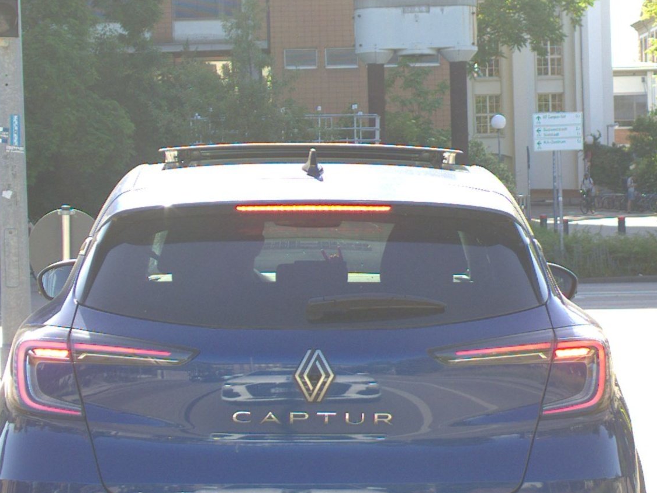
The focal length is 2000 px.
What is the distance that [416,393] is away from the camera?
4.87 metres

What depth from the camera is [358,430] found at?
4898 millimetres

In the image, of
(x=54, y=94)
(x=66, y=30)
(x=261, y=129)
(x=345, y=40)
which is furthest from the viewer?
(x=345, y=40)

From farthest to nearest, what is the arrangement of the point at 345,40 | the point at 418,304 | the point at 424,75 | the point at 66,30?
the point at 345,40, the point at 424,75, the point at 66,30, the point at 418,304

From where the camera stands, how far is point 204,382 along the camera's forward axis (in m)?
4.87

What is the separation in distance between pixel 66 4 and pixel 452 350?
1944 inches

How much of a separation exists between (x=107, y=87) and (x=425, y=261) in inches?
1973

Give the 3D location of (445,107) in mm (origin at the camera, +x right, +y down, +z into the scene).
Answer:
(3891, -4564, 66296)

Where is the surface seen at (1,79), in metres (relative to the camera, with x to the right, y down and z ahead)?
(-8.42, -4.26, 51.74)

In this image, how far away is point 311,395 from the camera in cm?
480

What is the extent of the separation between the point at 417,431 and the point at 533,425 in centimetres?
30

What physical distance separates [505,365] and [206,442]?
75 cm

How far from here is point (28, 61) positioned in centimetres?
5268

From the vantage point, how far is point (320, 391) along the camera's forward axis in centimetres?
474

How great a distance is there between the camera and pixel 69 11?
176ft

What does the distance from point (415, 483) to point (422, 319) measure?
0.40m

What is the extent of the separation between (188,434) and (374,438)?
0.45 meters

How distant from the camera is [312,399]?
16.0 ft

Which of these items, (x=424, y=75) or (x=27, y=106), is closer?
(x=27, y=106)

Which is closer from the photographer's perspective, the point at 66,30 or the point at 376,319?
the point at 376,319

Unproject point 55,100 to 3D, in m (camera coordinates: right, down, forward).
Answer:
(-8.62, -4.57, 63.36)

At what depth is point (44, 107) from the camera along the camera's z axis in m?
61.6
